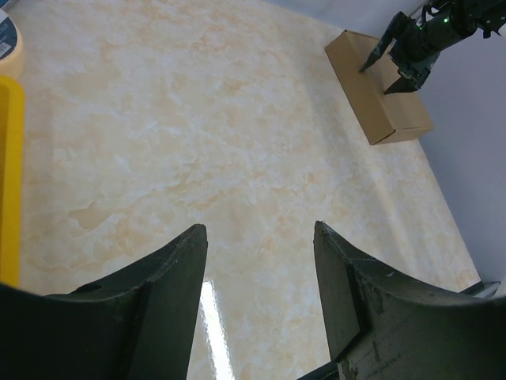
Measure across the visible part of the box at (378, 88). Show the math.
Physical size: about 27.9 cm
Opposite edges: (350, 32), (404, 140)
Size in pixels = sqrt((404 - 350)^2 + (140 - 32)^2) = 121 px
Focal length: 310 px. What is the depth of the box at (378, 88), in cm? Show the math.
Depth = focal length * physical size / size in pixels = 310 * 27.9 / 121 = 71.5 cm
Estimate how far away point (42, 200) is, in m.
0.322
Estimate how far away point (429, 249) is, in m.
0.648
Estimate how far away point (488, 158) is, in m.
0.734
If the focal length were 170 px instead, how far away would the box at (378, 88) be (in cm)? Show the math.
Depth = focal length * physical size / size in pixels = 170 * 27.9 / 121 = 39.2 cm
